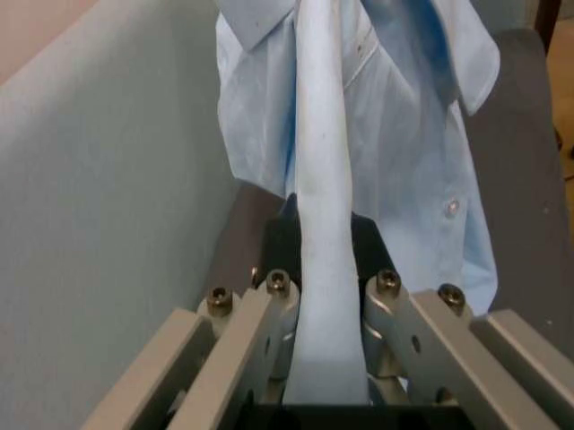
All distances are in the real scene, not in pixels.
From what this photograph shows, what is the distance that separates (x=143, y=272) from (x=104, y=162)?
0.153 meters

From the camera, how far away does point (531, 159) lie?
1.612 feet

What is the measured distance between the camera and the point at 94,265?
439 mm

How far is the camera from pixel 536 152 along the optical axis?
0.498 metres

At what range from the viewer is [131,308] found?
0.490m

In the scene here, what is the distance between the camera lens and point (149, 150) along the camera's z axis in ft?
1.670

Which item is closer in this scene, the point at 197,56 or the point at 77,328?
the point at 77,328

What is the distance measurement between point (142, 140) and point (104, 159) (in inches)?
2.69

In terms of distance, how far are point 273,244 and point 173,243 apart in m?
0.490

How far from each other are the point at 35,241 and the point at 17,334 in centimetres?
8.9

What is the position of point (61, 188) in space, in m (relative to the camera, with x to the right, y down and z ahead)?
(-0.311, -0.029, 0.402)

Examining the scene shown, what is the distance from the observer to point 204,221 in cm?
62.0

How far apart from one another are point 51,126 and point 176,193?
0.205m

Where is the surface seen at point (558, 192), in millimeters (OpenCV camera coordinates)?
(431, -29, 454)

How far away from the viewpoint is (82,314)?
0.426 metres

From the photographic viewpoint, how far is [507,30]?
23.98 inches

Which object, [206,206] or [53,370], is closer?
[53,370]

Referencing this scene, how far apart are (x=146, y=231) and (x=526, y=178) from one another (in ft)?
2.097

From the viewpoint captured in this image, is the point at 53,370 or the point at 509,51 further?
the point at 509,51

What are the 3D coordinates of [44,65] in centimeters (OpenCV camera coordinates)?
(-34.0, -16.0, 40.9)

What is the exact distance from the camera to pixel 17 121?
0.374m
